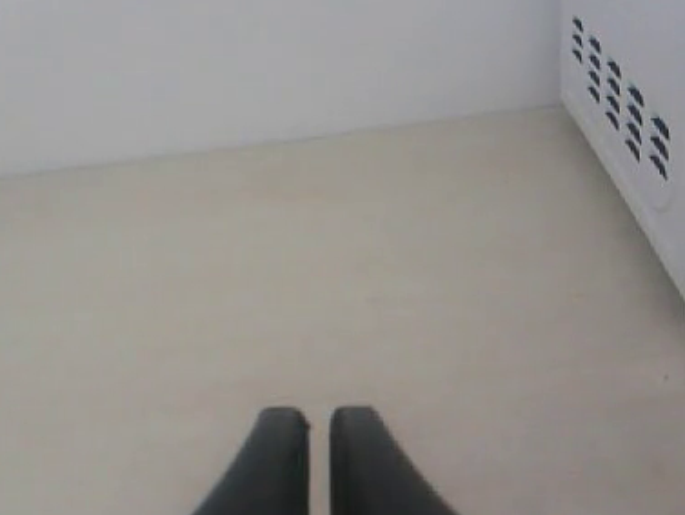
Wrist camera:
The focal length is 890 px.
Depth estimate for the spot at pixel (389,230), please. The depth is 533 millimetres.
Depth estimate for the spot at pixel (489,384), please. The depth is 403 millimetres.
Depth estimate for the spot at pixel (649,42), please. The depth is 430 millimetres.
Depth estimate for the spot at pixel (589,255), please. The depth is 483 millimetres.
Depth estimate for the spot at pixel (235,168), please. The depth is 634 millimetres.
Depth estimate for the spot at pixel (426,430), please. The depth is 382 millimetres.
